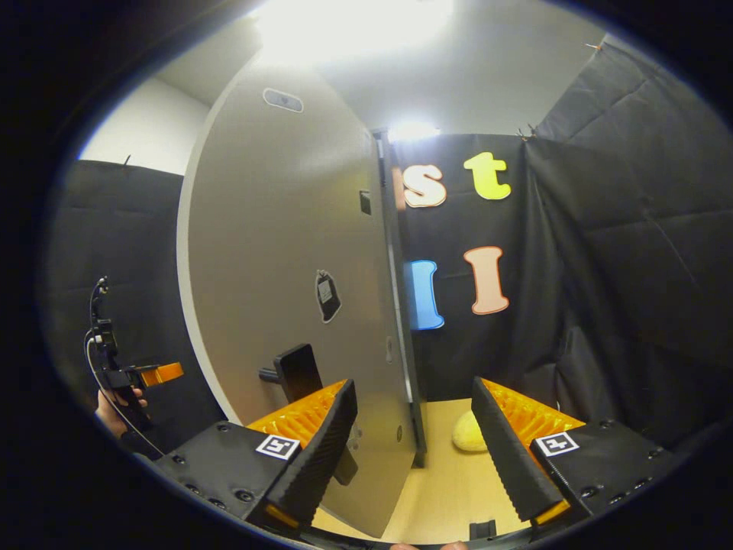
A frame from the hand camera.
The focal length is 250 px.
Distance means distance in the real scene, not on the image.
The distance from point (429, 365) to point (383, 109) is 133 cm.
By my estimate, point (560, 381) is 68 cm from the camera.
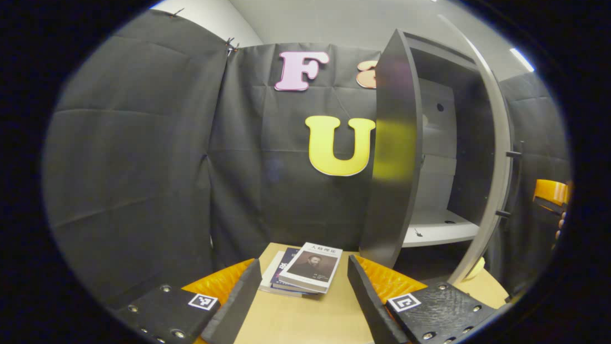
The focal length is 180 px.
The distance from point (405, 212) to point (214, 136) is 92 cm.
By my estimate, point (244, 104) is 86 cm from the camera.
